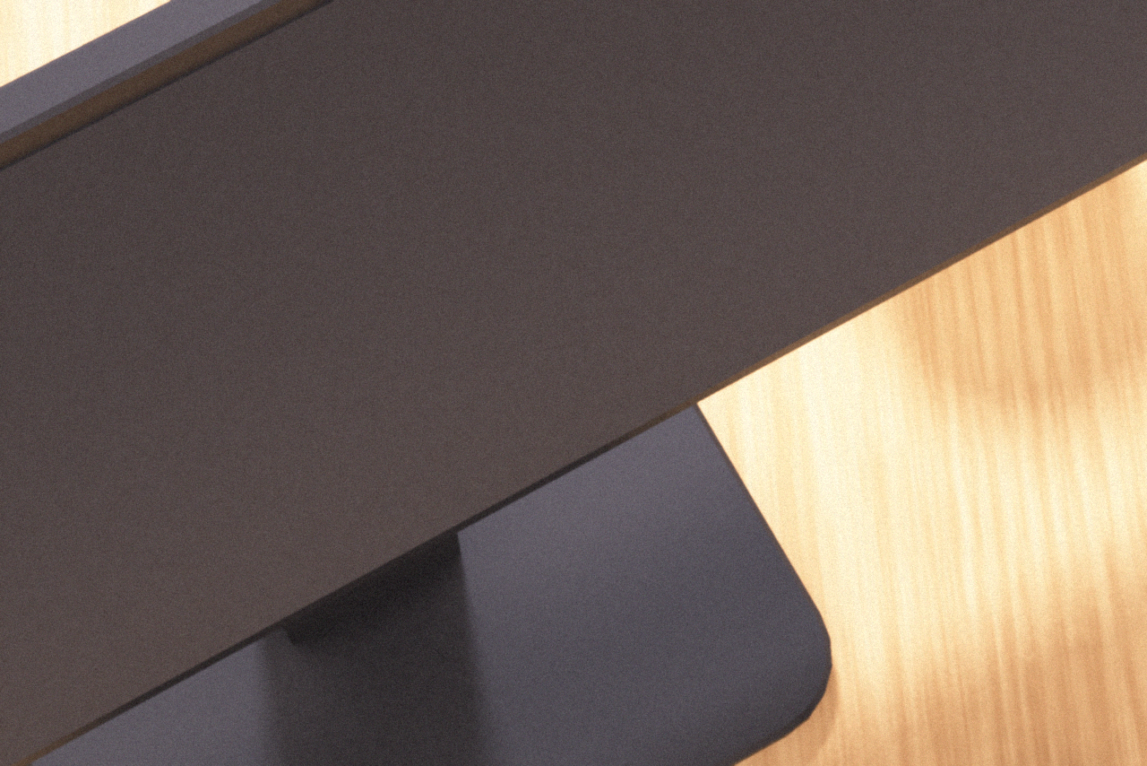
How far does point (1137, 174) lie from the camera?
0.92m

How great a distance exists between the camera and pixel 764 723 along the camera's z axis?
863mm

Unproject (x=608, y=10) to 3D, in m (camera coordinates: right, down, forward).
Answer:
(0.006, -0.063, 0.516)

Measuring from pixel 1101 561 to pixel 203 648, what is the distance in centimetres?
27.4

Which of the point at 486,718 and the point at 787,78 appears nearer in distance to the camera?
the point at 787,78

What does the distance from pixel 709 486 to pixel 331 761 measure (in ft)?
0.44

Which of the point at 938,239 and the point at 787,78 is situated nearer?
the point at 787,78

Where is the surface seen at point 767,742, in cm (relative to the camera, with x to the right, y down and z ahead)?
(5.5, 10.2, 86.3)

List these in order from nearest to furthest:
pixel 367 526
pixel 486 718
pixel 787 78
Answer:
pixel 787 78 → pixel 367 526 → pixel 486 718

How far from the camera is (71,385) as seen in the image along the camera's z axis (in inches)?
21.44

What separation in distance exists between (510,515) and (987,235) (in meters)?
0.17

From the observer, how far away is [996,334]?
0.90 meters

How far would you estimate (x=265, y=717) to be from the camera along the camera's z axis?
0.86m

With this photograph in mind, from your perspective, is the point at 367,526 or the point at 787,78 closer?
the point at 787,78

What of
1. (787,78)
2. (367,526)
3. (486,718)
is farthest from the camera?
(486,718)

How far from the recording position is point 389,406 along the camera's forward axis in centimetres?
66.3

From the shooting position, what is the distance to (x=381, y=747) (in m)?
0.86

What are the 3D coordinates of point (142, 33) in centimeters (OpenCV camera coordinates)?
(-6.3, -5.1, 44.2)

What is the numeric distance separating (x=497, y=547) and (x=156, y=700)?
107 millimetres

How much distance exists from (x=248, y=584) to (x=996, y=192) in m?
0.21

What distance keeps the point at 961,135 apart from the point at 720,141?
11.1cm

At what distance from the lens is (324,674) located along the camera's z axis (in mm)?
867

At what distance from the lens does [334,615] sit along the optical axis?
0.86m
